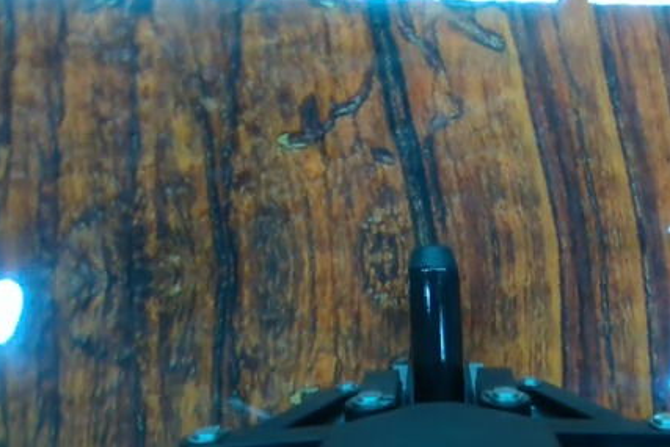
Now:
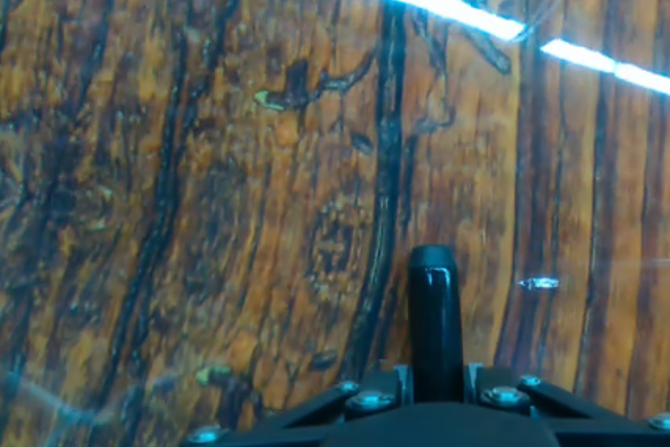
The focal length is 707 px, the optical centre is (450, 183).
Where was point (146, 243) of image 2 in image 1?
[220, 295]
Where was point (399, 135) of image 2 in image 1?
[416, 139]
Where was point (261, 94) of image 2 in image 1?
[282, 138]
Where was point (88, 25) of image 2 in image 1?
[122, 122]
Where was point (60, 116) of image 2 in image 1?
[120, 205]
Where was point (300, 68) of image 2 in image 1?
[310, 104]
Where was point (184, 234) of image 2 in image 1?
[249, 279]
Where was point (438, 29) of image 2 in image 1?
[426, 29]
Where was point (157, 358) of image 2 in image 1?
[254, 392]
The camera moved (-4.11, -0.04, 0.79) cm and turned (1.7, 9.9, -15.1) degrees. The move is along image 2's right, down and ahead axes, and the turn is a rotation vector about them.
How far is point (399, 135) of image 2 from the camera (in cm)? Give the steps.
Same point in image 1: (416, 139)
Lens distortion: small
With the camera's turn undone = (416, 139) rotated by (-1.7, -9.9, 15.1) degrees = (303, 135)
Shift in x = 303 - 399 = -96 px
Pixels from centre = 303 - 450 = -147 px
Depth = (focal length * move right - pixels from centre * move ahead) / shift = (707 * (-4.11) - (-147) * 0.79) / (-96) = (-2905.77 - (-116.13)) / (-96) = -2789.64 / (-96) = 29.1 cm
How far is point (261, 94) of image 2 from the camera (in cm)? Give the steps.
Same point in image 1: (282, 138)
Lens distortion: small
With the camera's turn undone = (282, 138) rotated by (-1.7, -9.9, 15.1) degrees = (164, 96)
Shift in x = 164 - 261 = -97 px
Pixels from centre = 164 - 450 = -286 px
Depth = (focal length * move right - pixels from centre * move ahead) / shift = (707 * (-4.11) - (-286) * 0.79) / (-97) = (-2905.77 - (-225.94)) / (-97) = -2679.83 / (-97) = 27.6 cm
